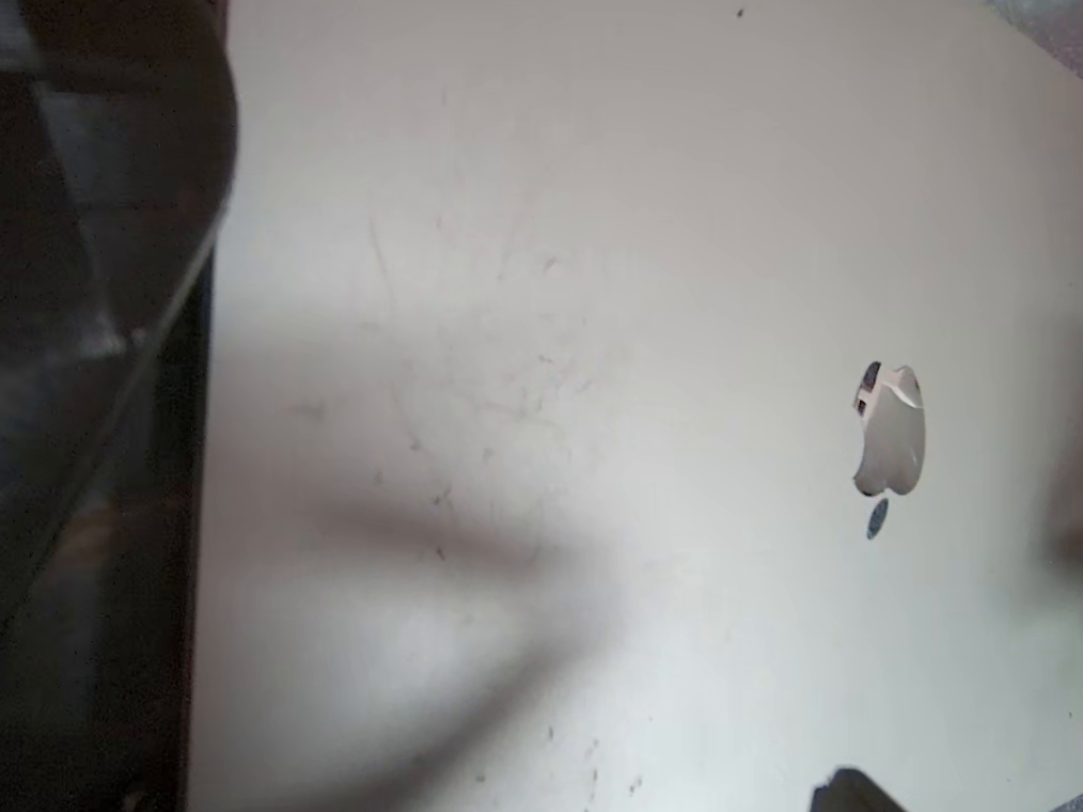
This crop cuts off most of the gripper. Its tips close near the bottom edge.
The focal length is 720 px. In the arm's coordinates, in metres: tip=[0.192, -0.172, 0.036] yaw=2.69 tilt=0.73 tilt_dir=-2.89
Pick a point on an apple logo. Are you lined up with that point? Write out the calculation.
Apple logo: pixel (891, 394)
Where the gripper would land if it went straight down: (441, 762)
Gap right in the image ≈ 0.118 m
Gap up in the image ≈ 0.050 m
Image right, in the arm's axes = (cos(yaw), sin(yaw)) = (cos(2.69), sin(2.69)) = (-0.900, 0.436)
Image up, in the arm's axes = (-sin(yaw), cos(yaw)) = (-0.436, -0.900)
Move = gap right × image right + gap up × image up = 0.118 × (-0.900, 0.436) + 0.050 × (-0.436, -0.900) = (-0.128, 0.006) m
New position = tip + move = (0.192, -0.172) + (-0.128, 0.006) = (0.064, -0.166) m
Length of the move = √((-0.128)² + 0.006²) = 0.128 m
Lined up (within 0.02 m)? 0.128 ≥ 0.02, so no
